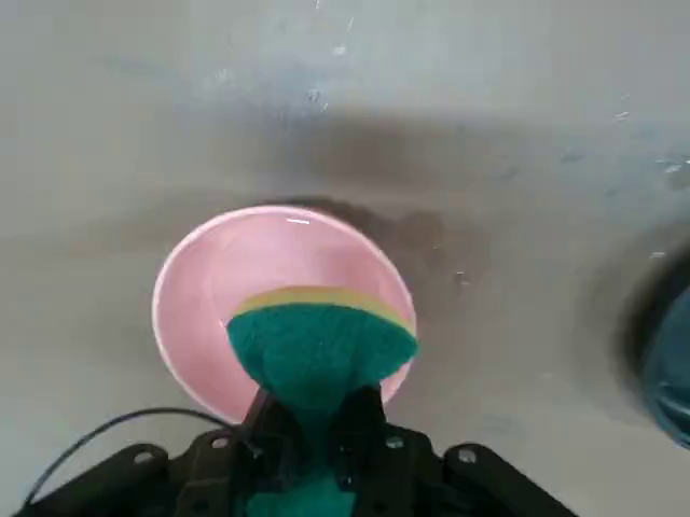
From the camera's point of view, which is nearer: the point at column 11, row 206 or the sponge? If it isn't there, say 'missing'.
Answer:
the sponge
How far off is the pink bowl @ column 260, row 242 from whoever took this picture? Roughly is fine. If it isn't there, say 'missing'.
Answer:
roughly 0.23 metres
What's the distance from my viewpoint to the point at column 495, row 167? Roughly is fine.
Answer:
roughly 0.23 metres
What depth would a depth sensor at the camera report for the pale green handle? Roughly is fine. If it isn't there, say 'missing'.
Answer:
missing
